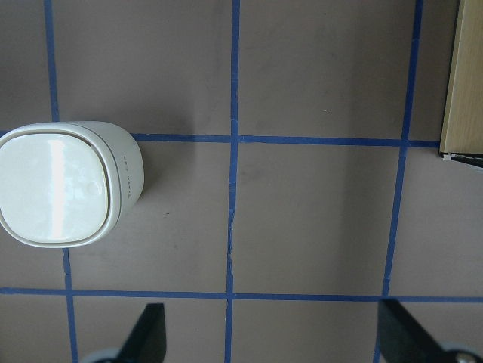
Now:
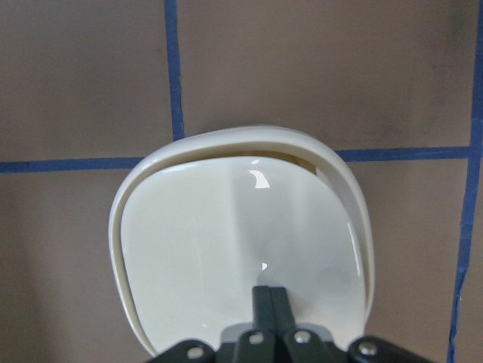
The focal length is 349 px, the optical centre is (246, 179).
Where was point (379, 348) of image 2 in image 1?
on the gripper
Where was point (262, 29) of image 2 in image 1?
[106, 58]
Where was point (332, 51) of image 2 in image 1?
[148, 74]
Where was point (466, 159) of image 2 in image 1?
[229, 143]
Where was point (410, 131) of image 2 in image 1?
[195, 124]
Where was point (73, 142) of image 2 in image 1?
out of view
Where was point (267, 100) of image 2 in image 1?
[110, 100]
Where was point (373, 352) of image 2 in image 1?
on the gripper
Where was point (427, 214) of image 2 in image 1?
[209, 175]
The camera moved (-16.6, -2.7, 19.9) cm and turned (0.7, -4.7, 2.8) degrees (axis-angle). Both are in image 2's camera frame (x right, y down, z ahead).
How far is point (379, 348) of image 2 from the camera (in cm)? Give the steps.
Same point in image 1: it moves with the camera, so can't triangulate
Depth by eye ≈ 10.7 cm
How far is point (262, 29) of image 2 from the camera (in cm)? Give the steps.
Same point in image 1: (106, 58)
Lens distortion: small
With the camera's turn undone = (106, 58) rotated by (-0.7, 4.7, -2.8) degrees = (133, 72)
Parallax in x = 133 − 262 = -129 px
Pixels from centre = 133 − 246 = -113 px
Depth = (focal length × move right − pixels from centre × move ahead) ÷ parallax = (349 × (-16.6) − (-113) × 19.9) ÷ (-129) = (-5793.4 − (-2248.7)) ÷ (-129) = -3544.7 ÷ (-129) = 27.5 cm
